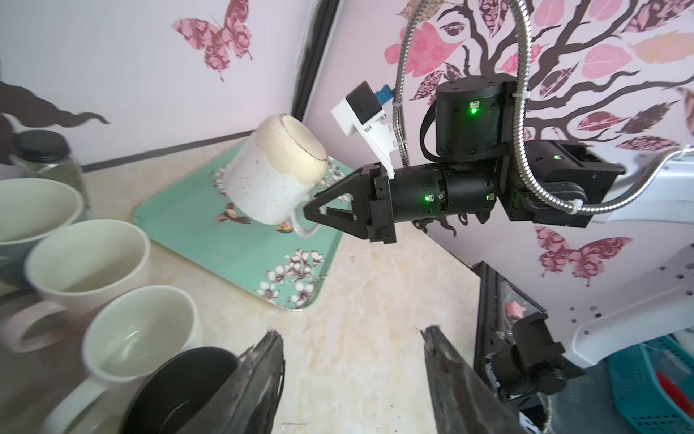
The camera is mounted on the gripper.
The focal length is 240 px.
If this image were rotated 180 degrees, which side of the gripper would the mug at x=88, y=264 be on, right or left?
Right
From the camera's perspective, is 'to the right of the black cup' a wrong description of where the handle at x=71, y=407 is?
Yes
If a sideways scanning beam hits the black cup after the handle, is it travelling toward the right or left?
Right
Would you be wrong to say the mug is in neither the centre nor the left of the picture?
Yes
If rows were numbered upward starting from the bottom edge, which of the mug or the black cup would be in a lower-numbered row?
The black cup
